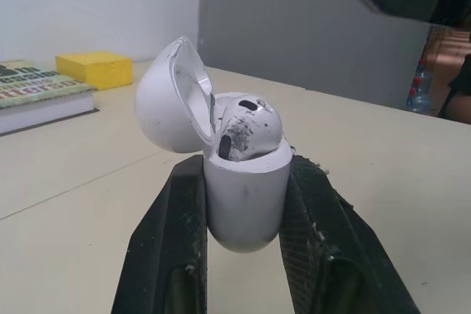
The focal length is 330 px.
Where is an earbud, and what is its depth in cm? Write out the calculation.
Position in the image: (251, 131)
Endpoints: (221, 125), (281, 132)
Size in pixels = sqrt((281 - 221)**2 + (132 - 125)**2) = 60 px
Physical size ~ 1.4 cm
Depth = focal length * physical size / size in pixels = 330 * 1.4 / 60 = 7.7 cm
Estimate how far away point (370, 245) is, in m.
0.062
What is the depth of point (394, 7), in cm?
12.1
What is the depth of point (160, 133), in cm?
7.2
